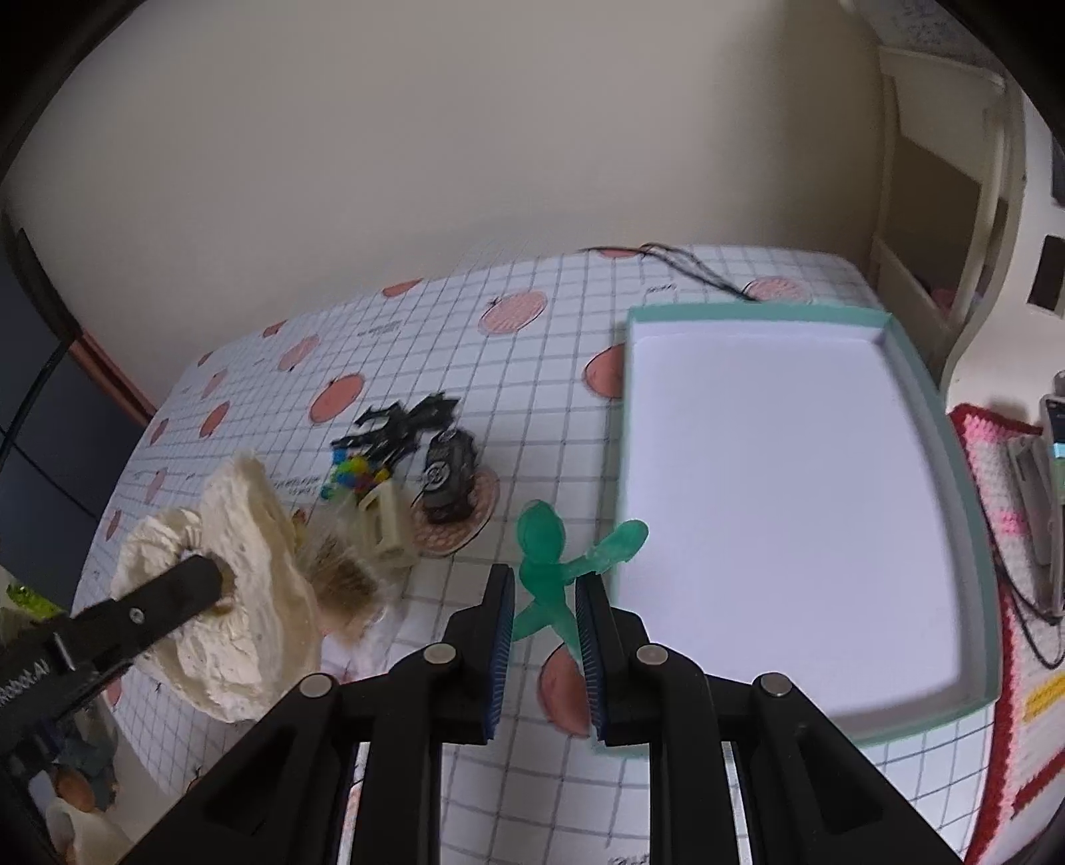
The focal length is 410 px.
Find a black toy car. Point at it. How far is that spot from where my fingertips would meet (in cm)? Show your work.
Where the fingertips would meet: pixel (543, 582), depth: about 12.9 cm
Black toy car: pixel (452, 458), depth: about 25.6 cm
Ahead = object depth - fingertip depth = 25.6 - 12.9 = 12.7 cm
Right of the fingertips: about -5.7 cm
Down from the fingertips: about -4.4 cm
Distance = sqrt(ahead^2 + right^2 + down^2) = sqrt(12.7^2 + (-5.7)^2 + (-4.4)^2) = 14.6 cm
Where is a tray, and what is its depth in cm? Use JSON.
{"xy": [797, 476], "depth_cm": 21.3}
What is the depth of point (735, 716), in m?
0.062
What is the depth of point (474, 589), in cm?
23.2
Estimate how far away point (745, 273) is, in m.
0.336
